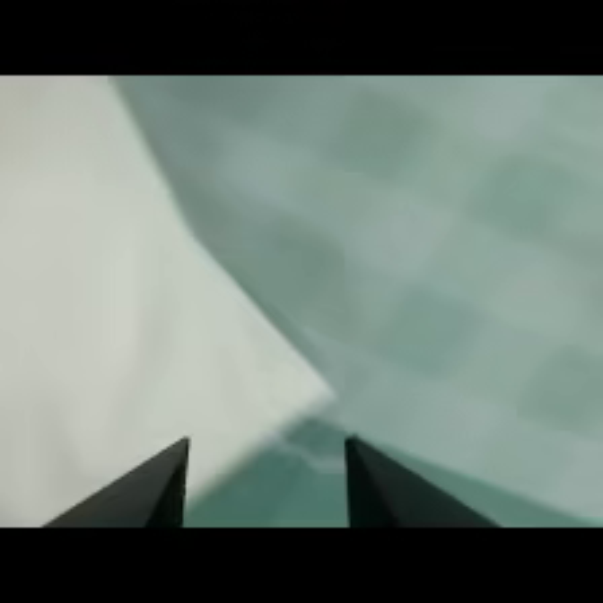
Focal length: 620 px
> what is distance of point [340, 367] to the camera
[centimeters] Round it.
I'd say 30 cm.
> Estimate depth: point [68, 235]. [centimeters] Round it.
Estimated at 30 cm.
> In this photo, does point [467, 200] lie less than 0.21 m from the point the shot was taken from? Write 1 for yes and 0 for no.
0
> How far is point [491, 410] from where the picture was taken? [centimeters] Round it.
It's roughly 30 cm from the lens.
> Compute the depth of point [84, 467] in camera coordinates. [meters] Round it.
Approximately 0.31 m.
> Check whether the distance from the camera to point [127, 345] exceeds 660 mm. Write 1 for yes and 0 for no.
0
